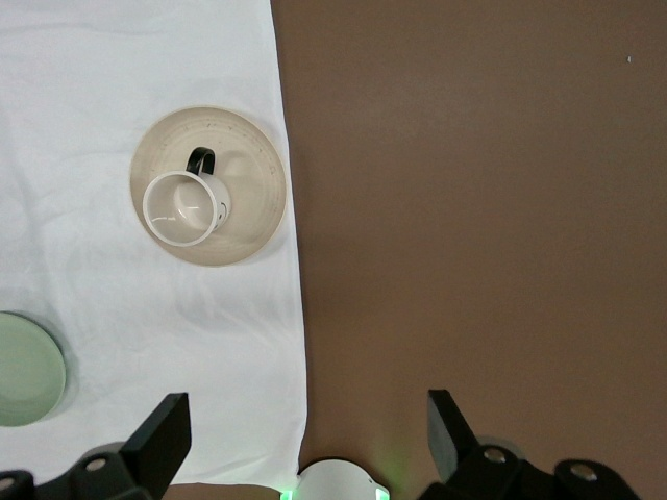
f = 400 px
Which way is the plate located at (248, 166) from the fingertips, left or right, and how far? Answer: 10.6 centimeters to the left
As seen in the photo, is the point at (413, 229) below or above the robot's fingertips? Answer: above
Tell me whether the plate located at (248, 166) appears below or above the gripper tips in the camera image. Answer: above
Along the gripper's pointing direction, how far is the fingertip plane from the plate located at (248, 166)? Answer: ~41.0 centimeters
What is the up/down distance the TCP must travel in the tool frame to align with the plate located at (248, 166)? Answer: 13.1 centimeters up
